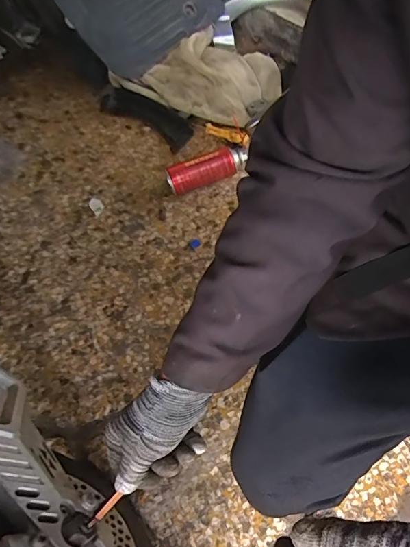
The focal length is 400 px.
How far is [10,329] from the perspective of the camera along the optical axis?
0.843 m

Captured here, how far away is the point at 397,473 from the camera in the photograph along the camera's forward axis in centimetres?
57.4

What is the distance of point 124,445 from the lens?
354mm

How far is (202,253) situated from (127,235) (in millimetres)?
168

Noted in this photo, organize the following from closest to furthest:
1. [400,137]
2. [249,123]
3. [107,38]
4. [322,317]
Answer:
[400,137] → [322,317] → [249,123] → [107,38]

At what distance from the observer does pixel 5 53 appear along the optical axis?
128.9 cm

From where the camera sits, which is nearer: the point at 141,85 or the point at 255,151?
the point at 255,151

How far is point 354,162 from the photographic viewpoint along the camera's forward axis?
278mm

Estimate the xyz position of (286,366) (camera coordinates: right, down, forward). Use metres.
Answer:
(0.092, 0.105, 0.424)

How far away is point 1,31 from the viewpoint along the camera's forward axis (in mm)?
1302

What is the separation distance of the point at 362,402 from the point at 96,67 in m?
1.196

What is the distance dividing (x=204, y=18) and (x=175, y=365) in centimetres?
105.1

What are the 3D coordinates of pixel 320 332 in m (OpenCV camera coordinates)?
(0.126, 0.065, 0.411)

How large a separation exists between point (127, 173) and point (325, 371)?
2.512 feet

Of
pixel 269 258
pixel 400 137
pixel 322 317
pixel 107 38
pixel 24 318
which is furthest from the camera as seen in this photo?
pixel 107 38

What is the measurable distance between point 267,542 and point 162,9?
1200 mm

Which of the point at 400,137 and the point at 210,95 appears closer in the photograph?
the point at 400,137

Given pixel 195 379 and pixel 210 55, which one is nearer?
pixel 195 379

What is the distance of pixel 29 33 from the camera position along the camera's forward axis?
130.3cm

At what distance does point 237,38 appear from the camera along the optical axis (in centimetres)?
121.0

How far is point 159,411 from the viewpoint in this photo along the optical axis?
35.1cm

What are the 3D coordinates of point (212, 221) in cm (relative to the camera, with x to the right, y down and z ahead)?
(2.6, -10.5, 90.8)

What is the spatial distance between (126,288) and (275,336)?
20.59 inches
